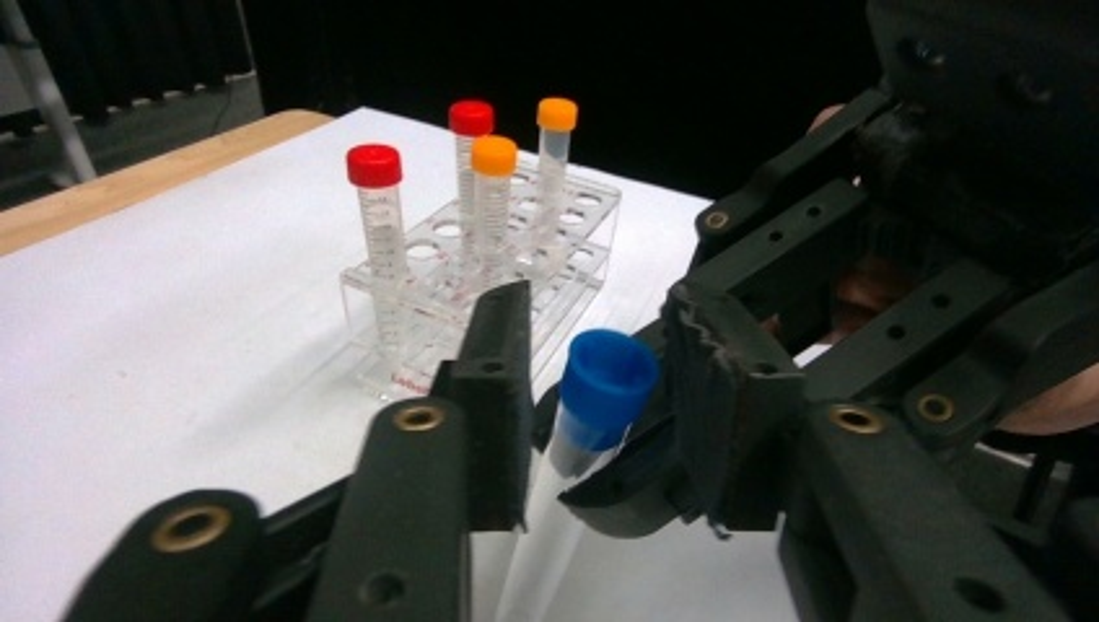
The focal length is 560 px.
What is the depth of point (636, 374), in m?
0.097
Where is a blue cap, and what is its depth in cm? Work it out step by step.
Pixel: (607, 379)
Endpoints: (573, 443), (627, 335)
Size in the image = √((627 − 573)² + (443 − 335)²) = 121 px
True size ≈ 2.2 cm
Distance = focal length × true size / size in the image = 560 × 2.2 / 121 = 10.2 cm
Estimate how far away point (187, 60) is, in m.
2.062
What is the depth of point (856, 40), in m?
0.708
